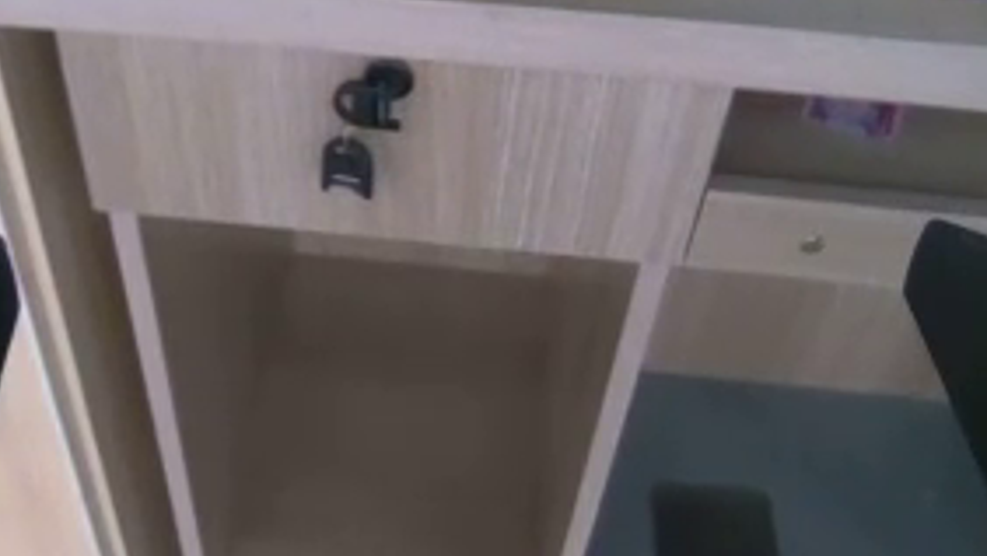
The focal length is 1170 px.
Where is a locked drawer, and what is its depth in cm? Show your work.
Pixel: (540, 162)
Edge pixels: (78, 122), (706, 176)
Size in the image = √((706 − 78)² + (176 − 122)²) = 630 px
Physical size ≈ 28.4 cm
Depth = focal length × physical size ÷ size in the image = 1170 × 28.4 ÷ 630 = 52.7 cm
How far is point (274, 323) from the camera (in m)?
1.015
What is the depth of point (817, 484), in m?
1.098
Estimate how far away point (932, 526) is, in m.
1.071
